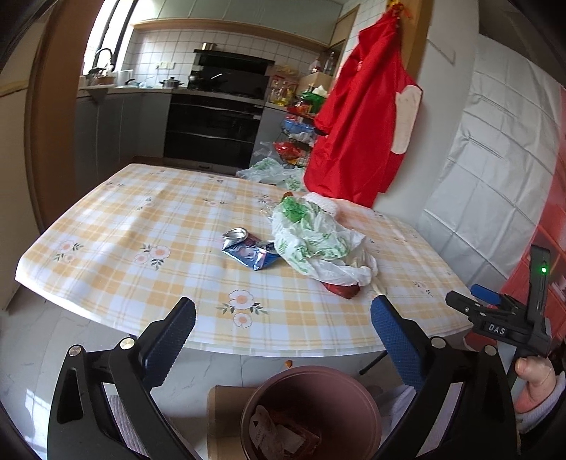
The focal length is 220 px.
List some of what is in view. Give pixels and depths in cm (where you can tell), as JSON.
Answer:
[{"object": "crushed blue can", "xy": [247, 249], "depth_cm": 41.6}, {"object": "brown bin", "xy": [353, 381], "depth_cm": 34.2}, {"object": "red apron", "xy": [357, 124], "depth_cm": 65.5}, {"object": "table", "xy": [141, 219], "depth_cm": 40.1}, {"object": "flowered package", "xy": [268, 429]}]

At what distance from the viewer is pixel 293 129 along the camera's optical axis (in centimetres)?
142.0

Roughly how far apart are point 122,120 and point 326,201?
1829 millimetres

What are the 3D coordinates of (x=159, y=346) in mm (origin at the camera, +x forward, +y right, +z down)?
(67, -48, 44)

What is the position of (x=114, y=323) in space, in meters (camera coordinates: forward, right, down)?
(0.213, -0.227, 0.120)

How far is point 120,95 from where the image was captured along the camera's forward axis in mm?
1073

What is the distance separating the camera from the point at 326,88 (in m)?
1.462

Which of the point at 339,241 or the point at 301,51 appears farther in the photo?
the point at 301,51

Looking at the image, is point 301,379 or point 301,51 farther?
point 301,51

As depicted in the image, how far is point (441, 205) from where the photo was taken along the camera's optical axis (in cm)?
81.9

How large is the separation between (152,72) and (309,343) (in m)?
2.970

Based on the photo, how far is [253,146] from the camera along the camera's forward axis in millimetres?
1987

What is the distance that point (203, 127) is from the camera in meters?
1.793

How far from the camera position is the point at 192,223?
1.473 feet

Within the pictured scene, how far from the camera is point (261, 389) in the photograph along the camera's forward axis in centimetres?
29.5

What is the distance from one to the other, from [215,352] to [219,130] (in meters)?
2.028

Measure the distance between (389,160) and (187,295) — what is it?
0.775m

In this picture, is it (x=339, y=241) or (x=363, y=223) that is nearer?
(x=339, y=241)
